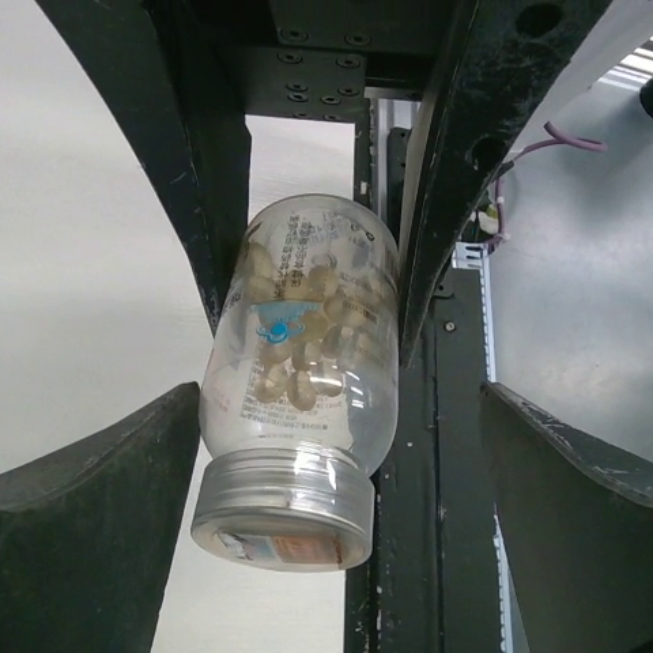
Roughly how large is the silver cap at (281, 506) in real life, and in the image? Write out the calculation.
True size: about 3.9 cm
Edge pixels: (196, 506), (373, 506)
Size in pixels = 373 - 196 = 177 px
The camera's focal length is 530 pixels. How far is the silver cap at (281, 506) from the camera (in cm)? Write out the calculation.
Distance from the camera = focal length * true size / size in pixels = 530 * 3.9 / 177 = 11.7 cm
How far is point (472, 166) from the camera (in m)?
0.124
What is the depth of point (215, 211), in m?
0.143
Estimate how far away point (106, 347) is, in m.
0.456
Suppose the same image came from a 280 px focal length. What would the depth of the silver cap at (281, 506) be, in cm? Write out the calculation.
Distance from the camera = focal length * true size / size in pixels = 280 * 3.9 / 177 = 6.2 cm
